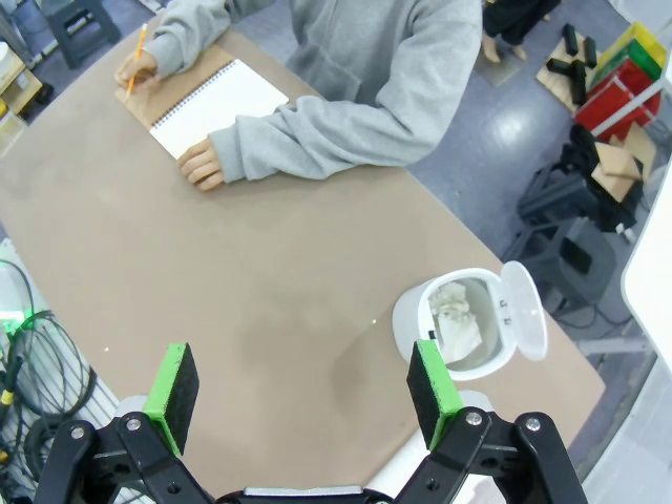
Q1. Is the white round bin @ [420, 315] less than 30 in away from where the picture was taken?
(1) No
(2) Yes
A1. 2

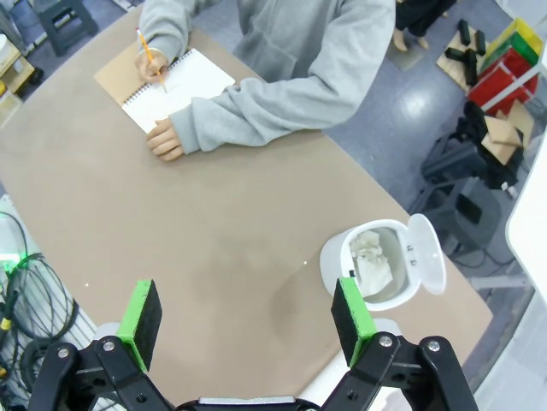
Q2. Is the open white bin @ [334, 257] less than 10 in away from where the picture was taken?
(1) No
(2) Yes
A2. 1

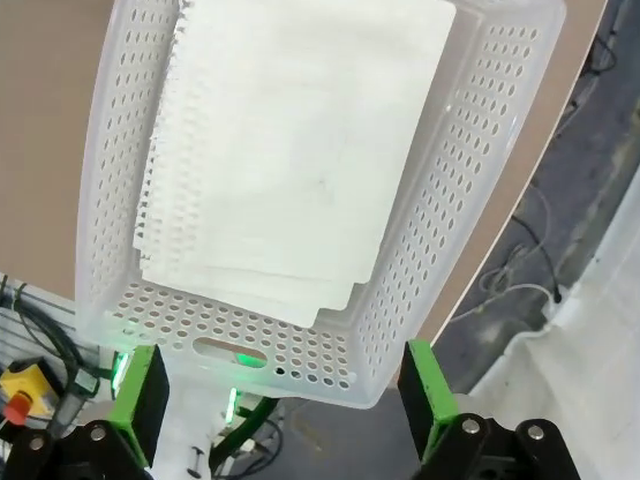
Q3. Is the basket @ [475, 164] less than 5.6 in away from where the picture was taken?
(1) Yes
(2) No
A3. 2

